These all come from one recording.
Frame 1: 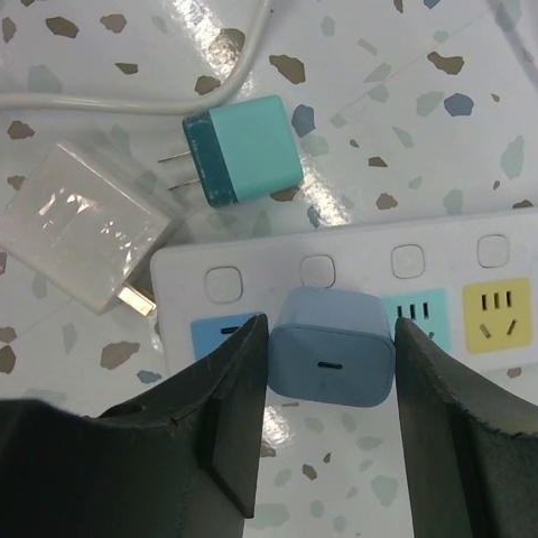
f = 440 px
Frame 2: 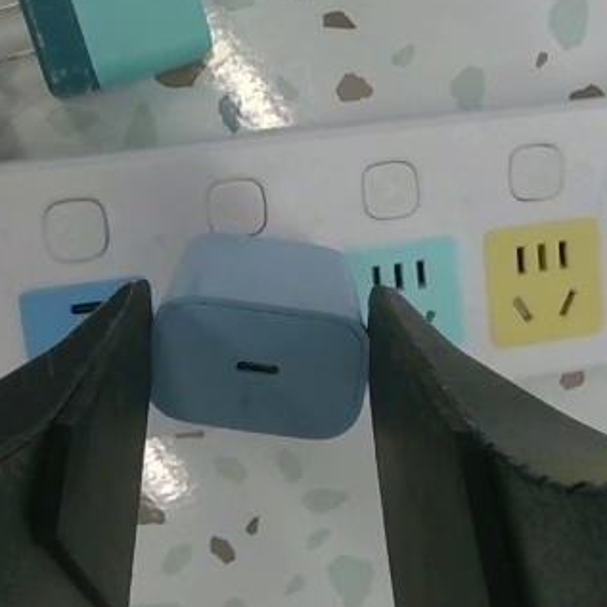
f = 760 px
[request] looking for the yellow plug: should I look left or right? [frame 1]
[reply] right
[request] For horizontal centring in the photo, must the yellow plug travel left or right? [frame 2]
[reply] left
